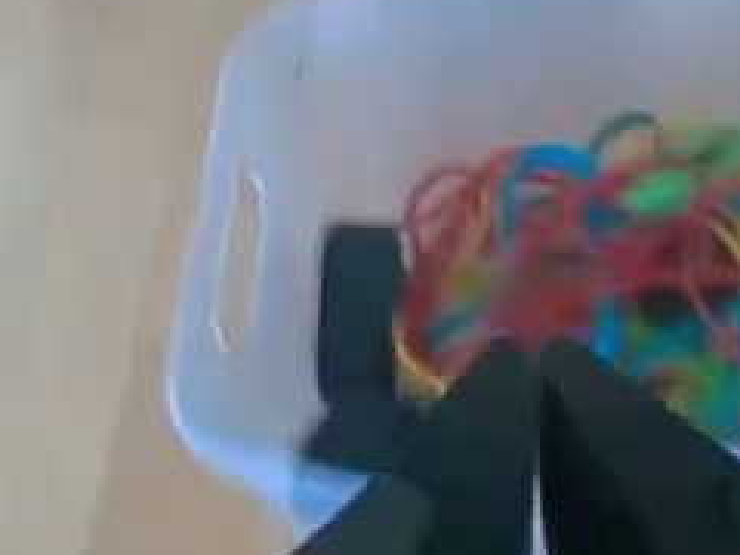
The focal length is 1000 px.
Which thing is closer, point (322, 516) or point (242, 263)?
point (322, 516)

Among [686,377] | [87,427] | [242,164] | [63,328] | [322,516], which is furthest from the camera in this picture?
[63,328]

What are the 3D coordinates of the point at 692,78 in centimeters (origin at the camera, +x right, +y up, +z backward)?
(9.2, 5.7, -27.9)

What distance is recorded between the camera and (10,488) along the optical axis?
30.1cm

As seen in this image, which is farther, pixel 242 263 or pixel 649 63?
pixel 649 63

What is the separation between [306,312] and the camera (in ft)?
0.991

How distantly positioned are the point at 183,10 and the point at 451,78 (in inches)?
7.16

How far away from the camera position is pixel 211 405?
0.715ft

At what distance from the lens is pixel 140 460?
29.5cm

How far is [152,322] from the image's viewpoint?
0.325 meters

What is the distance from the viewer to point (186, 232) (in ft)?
1.133

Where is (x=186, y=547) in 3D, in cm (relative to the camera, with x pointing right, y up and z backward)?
(-4.9, -7.2, -27.5)

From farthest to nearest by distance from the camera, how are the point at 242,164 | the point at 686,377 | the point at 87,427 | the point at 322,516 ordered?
the point at 87,427 → the point at 242,164 → the point at 686,377 → the point at 322,516

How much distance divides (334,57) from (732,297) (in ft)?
0.405

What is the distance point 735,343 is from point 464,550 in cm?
18.5

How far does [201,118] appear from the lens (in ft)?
1.242

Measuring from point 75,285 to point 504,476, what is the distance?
0.960 feet

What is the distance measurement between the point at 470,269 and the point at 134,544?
0.119m

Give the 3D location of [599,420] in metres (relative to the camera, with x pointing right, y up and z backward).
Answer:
(0.019, -0.012, -0.083)

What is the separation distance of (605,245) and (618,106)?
5.2 cm

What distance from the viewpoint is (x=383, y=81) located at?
0.285 m

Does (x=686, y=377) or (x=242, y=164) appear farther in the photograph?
(x=242, y=164)

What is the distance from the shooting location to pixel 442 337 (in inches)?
10.73
